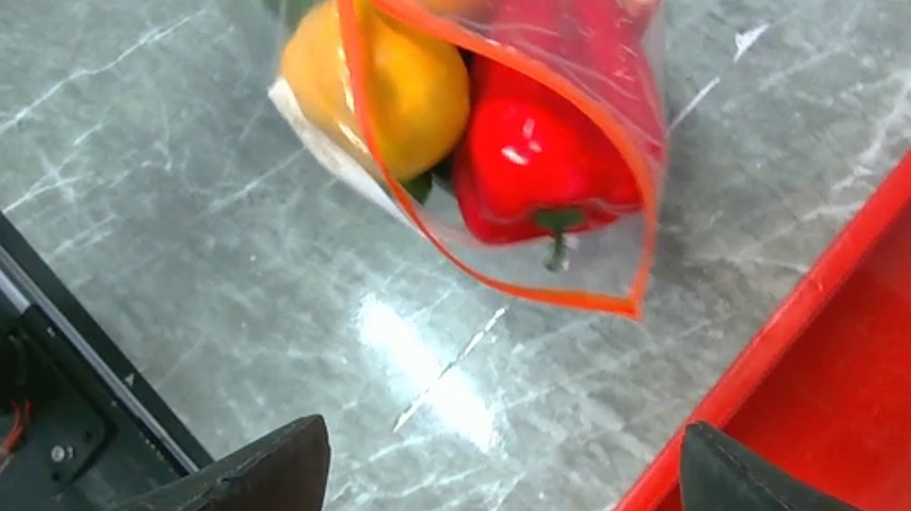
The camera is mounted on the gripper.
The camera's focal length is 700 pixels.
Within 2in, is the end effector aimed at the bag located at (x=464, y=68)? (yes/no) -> Yes
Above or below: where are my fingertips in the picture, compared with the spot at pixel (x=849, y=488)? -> Above
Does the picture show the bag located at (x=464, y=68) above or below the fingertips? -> Above
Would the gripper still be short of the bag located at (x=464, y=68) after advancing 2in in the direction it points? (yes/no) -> Yes
